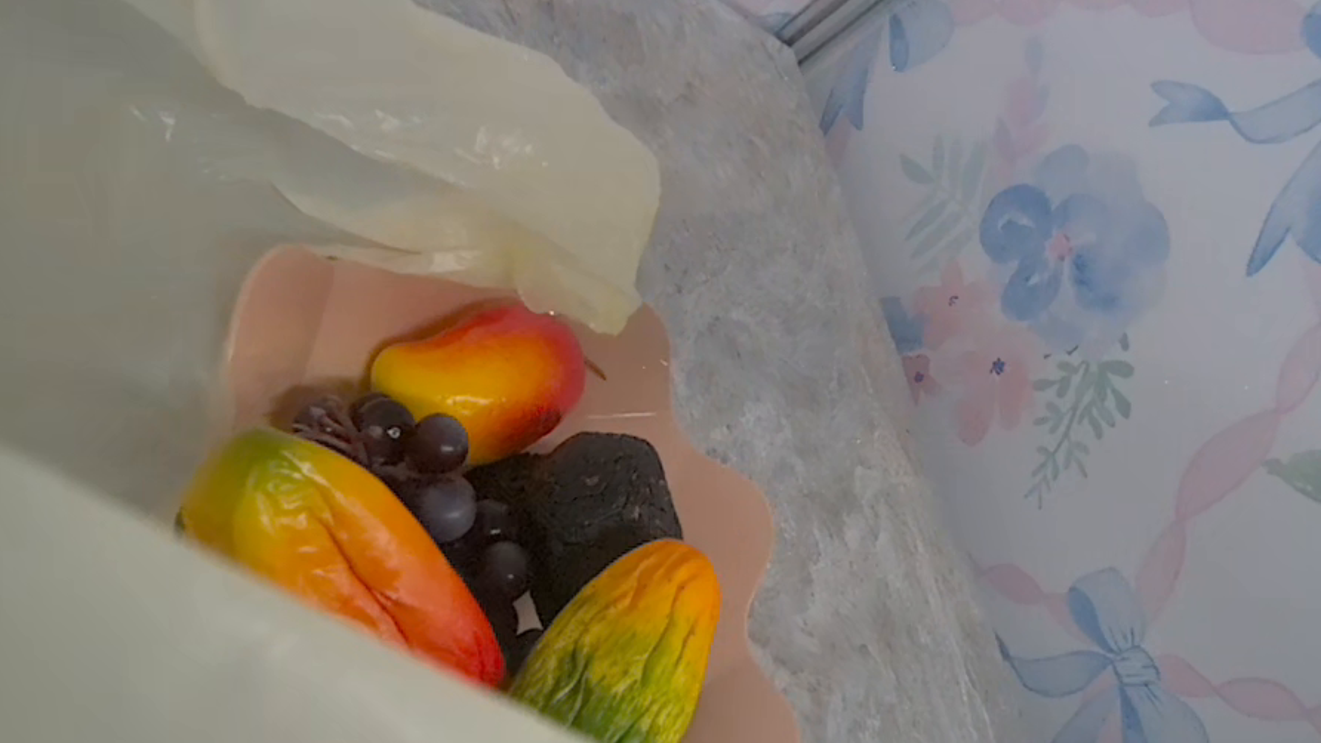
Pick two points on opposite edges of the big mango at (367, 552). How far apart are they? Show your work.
Actual span ≈ 7.6 cm
Endpoints: (205, 465), (483, 614)
Span in pixels = √((483 − 205)² + (614 − 465)²) = 315 px
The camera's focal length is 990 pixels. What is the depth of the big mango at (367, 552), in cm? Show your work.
Distance from the camera = focal length × actual span / span in pixels = 990 × 7.6 / 315 = 23.9 cm
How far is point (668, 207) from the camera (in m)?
0.616
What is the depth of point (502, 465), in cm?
35.9
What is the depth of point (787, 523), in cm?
58.6
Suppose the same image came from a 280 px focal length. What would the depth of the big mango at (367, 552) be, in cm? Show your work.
Distance from the camera = focal length × actual span / span in pixels = 280 × 7.6 / 315 = 6.8 cm
